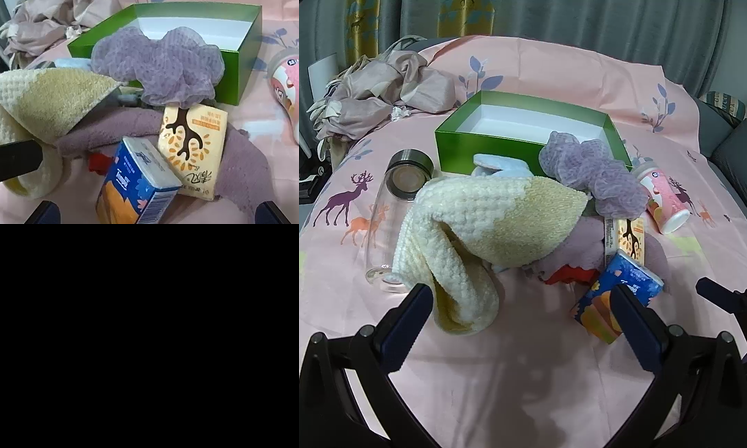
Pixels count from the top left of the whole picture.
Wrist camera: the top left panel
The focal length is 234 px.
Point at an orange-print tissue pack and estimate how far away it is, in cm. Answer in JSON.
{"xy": [194, 152], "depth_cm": 17.5}
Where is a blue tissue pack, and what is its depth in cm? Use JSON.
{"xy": [138, 198], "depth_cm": 13.3}
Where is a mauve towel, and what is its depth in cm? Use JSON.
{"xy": [115, 130], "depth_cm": 19.4}
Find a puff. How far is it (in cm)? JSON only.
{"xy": [160, 65], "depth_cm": 16.6}
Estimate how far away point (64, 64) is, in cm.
22.1
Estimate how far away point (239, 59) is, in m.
0.221
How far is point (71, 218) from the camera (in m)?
0.193
